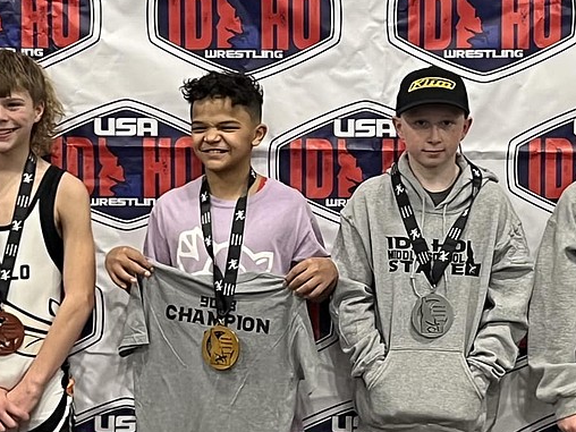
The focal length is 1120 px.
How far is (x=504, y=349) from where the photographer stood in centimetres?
285

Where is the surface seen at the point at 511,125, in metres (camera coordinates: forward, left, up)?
(3.13, -0.63, 0.25)

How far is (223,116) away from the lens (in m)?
2.91

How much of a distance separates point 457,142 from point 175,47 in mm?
837

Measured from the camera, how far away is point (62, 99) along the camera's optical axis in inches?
124

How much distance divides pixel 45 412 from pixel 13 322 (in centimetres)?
25

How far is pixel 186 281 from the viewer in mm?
2946

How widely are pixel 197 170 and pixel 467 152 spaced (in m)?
0.76

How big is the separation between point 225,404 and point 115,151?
0.78 meters

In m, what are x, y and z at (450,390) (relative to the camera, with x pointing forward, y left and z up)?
(2.81, -0.41, -0.44)

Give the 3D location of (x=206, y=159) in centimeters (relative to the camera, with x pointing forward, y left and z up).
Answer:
(292, 21, 15)

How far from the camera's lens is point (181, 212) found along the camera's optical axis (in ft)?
9.78

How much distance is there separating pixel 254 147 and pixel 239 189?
0.20 m

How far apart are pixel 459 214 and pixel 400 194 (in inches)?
6.5

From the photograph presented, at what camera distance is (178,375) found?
2.96 metres

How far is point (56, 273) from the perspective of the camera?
2962 mm

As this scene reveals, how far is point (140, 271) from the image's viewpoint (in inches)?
117

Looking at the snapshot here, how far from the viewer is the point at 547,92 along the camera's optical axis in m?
3.12
